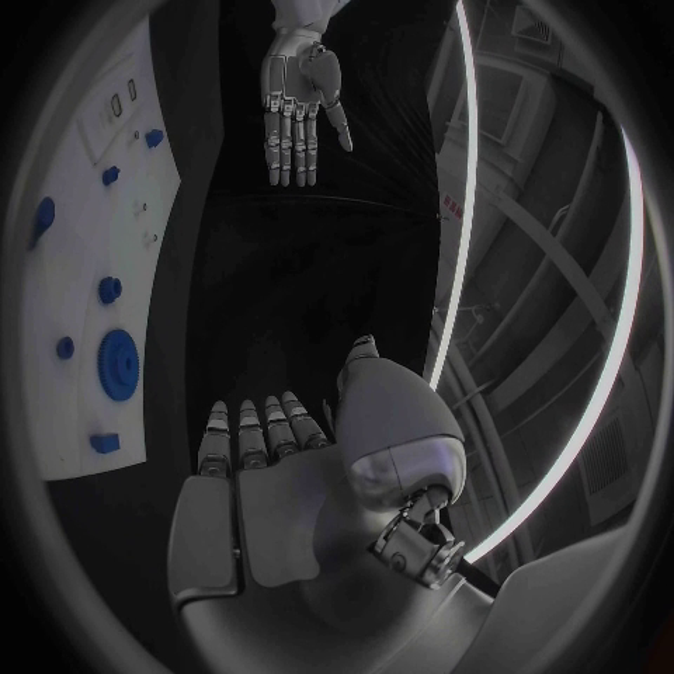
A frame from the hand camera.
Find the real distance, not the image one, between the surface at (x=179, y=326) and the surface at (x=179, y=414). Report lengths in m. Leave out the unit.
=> 0.132
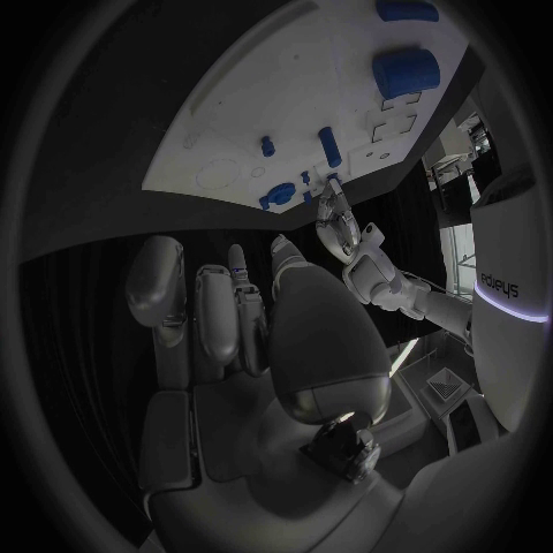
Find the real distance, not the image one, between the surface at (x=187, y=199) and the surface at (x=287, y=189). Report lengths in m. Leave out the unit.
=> 0.189
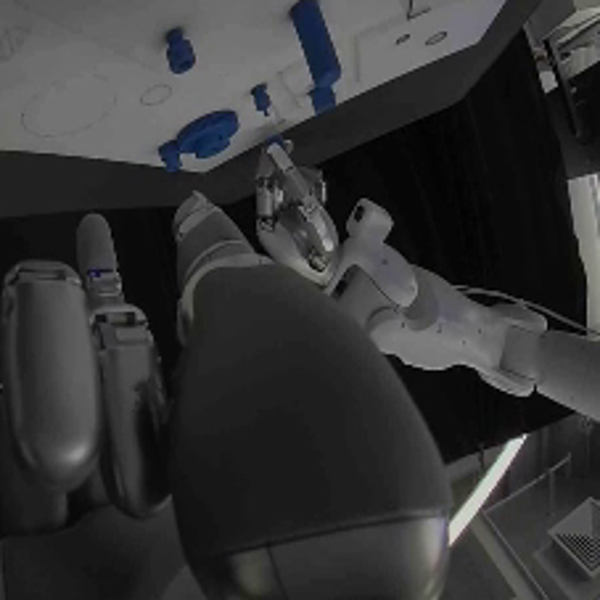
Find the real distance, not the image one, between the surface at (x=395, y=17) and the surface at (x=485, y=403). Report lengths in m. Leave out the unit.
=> 1.411
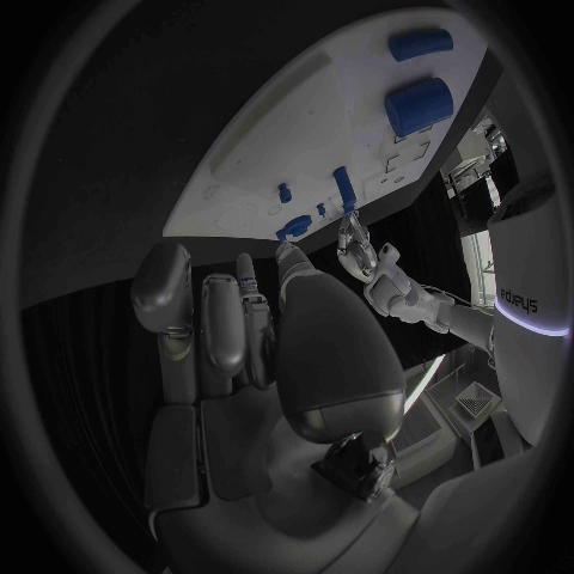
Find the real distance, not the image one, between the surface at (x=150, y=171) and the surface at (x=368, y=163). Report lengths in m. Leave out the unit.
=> 0.266
